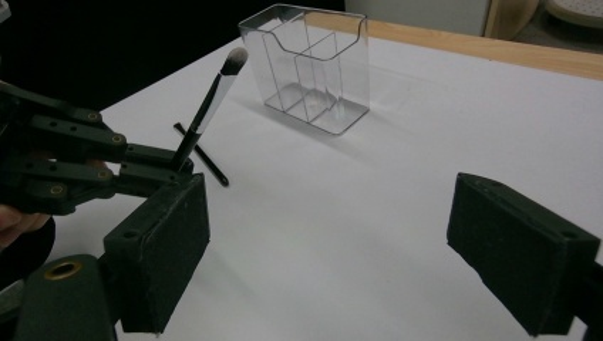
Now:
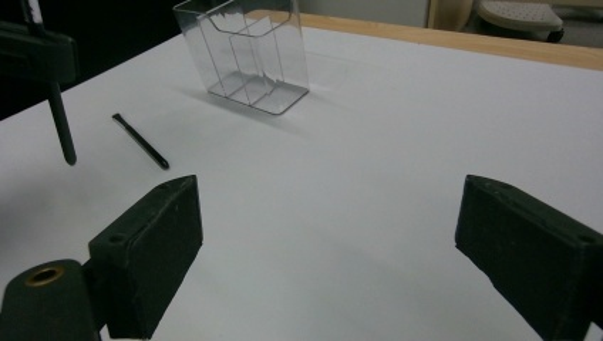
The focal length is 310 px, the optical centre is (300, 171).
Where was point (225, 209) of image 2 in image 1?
[285, 235]
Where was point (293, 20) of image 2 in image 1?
[360, 43]
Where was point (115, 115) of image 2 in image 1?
[177, 125]
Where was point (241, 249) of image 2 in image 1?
[301, 281]
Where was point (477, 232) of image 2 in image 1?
on the gripper
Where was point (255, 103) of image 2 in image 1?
[313, 120]
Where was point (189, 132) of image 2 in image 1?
[248, 148]
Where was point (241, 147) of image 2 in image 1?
[299, 168]
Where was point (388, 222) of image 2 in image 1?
[457, 268]
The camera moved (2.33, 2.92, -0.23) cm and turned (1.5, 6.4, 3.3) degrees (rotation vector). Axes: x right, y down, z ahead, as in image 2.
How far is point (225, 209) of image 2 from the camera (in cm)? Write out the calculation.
Same point in image 1: (285, 235)
Lens distortion: small
Without the rotation = (285, 235) rotated by (-1.5, -6.4, -3.3) degrees = (254, 246)
Parallax in y = 246 - 209 = 37 px
Pixels from centre = 246 - 171 = 75 px
Depth = (focal length * move down - pixels from centre * move ahead) / parallax = (310 * 2.92 - 75 * (-0.23)) / 37 = (905.2 - (-17.25)) / 37 = 922.45 / 37 = 24.9 cm
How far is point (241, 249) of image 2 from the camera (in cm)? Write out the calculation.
Same point in image 1: (301, 281)
Lens distortion: small
Without the rotation = (301, 281) rotated by (-1.5, -6.4, -3.3) degrees = (273, 292)
Parallax in y = 292 - 249 = 43 px
Pixels from centre = 292 - 171 = 121 px
Depth = (focal length * move down - pixels from centre * move ahead) / parallax = (310 * 2.92 - 121 * (-0.23)) / 43 = (905.2 - (-27.83)) / 43 = 933.03 / 43 = 21.7 cm
